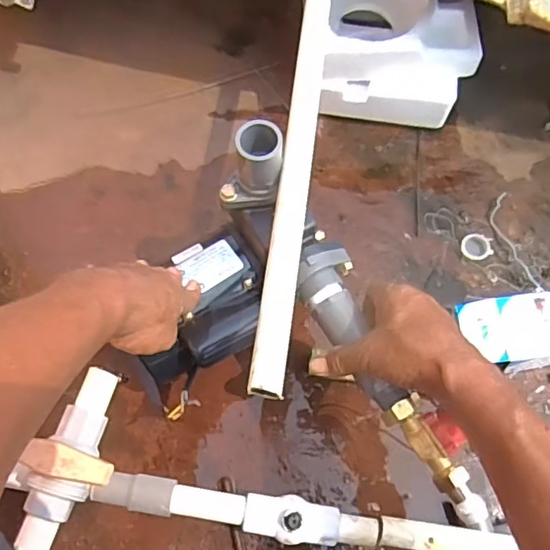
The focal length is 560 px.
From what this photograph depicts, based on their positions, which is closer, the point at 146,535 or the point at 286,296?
the point at 286,296

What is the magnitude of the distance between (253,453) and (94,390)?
0.234 m

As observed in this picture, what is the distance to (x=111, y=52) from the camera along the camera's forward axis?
35.40 inches

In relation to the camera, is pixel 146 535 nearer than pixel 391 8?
Yes

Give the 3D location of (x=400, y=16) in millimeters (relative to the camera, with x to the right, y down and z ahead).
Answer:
(165, -339, 762)

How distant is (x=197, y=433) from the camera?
63.8cm

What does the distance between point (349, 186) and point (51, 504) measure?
1.747 ft

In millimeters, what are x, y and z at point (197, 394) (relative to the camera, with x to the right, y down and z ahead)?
(-92, 143, 651)

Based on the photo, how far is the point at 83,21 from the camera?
86.1 centimetres

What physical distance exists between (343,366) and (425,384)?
0.283 ft

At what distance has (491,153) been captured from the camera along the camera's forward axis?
0.794 metres

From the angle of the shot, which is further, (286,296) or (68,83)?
(68,83)

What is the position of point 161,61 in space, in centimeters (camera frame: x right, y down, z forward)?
(-18.6, -34.7, 92.9)

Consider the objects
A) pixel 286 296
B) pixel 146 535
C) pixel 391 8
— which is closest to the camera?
pixel 286 296

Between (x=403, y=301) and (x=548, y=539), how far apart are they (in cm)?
20.1

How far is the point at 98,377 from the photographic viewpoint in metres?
0.471

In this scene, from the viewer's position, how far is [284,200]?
0.491 m

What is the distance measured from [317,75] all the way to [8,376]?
0.431m

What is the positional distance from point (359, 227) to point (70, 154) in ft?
1.357

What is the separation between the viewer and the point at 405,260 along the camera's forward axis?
2.380ft

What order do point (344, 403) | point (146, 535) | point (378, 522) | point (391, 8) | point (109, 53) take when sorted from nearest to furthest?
point (378, 522)
point (146, 535)
point (344, 403)
point (391, 8)
point (109, 53)

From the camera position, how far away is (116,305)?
35.8 centimetres

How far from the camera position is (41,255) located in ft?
2.387
